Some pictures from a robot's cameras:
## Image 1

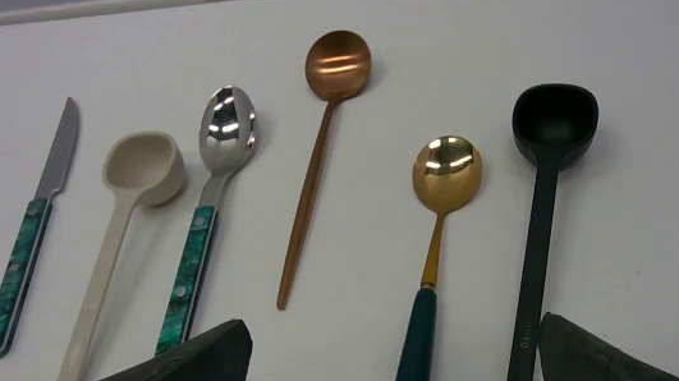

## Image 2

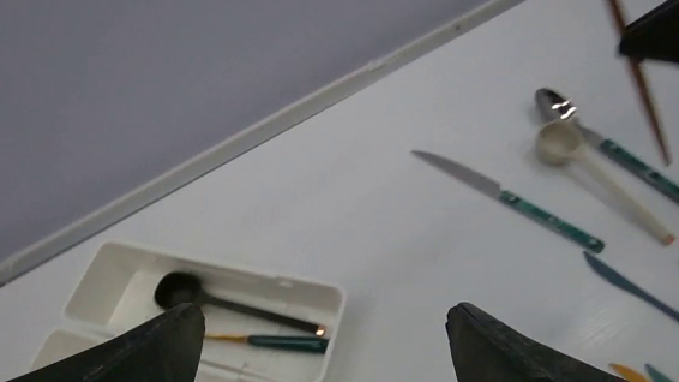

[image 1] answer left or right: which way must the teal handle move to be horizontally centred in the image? Right.
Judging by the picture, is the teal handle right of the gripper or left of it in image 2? Right.
